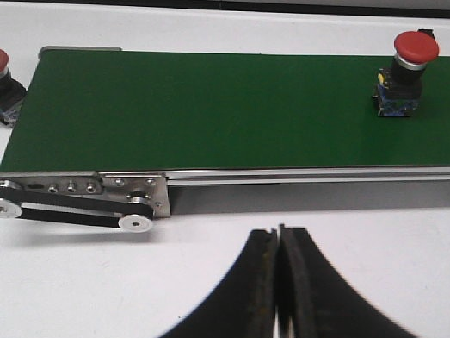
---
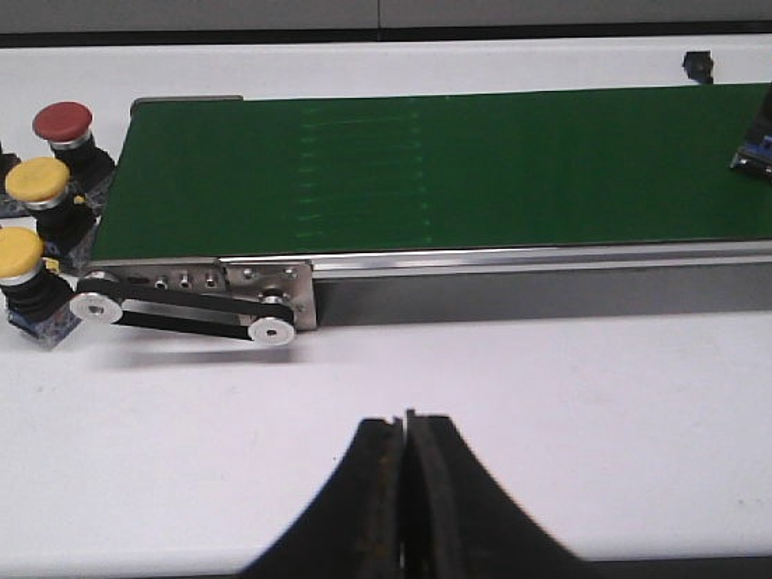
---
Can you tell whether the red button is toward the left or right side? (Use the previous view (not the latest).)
Right.
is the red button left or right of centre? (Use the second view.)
Left.
